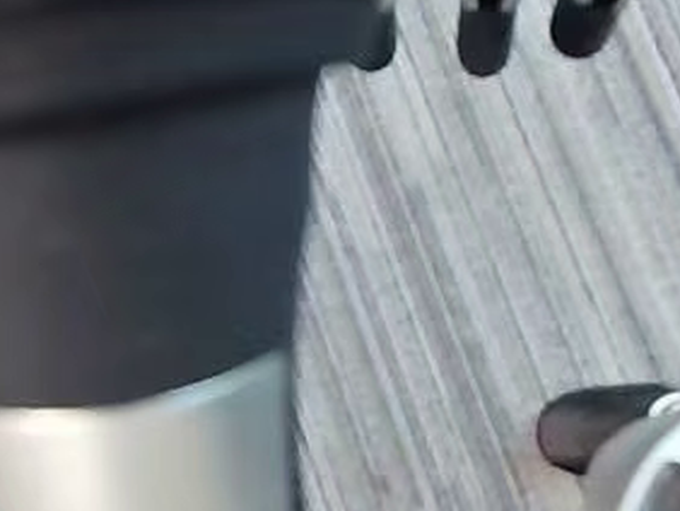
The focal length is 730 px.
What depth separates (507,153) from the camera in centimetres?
55.6

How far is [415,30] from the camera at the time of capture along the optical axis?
1.928ft

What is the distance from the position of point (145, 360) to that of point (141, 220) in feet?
0.07

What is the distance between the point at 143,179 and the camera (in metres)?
0.09

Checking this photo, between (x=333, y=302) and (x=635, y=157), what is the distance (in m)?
0.26

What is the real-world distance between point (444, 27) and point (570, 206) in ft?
0.58

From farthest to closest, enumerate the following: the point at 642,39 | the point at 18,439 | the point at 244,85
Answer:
1. the point at 642,39
2. the point at 18,439
3. the point at 244,85

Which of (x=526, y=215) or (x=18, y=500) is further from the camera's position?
(x=526, y=215)

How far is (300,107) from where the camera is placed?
0.306 feet

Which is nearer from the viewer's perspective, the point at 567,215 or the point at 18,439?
the point at 18,439

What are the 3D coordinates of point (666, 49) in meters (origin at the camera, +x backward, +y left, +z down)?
(-0.522, -0.241, -0.152)

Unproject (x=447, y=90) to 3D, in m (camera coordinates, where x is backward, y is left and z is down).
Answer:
(-0.575, -0.086, -0.133)

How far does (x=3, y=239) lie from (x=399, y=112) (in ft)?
1.70

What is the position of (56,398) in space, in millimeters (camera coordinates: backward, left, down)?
(-102, 39, 20)

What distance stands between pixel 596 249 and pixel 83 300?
0.49 meters

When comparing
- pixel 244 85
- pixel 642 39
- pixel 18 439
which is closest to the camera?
pixel 244 85

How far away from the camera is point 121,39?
0.08m

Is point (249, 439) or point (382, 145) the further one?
point (382, 145)

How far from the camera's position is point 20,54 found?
78 mm

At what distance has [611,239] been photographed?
1.729 feet

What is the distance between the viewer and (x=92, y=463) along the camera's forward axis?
0.346ft

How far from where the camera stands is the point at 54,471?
10.6cm
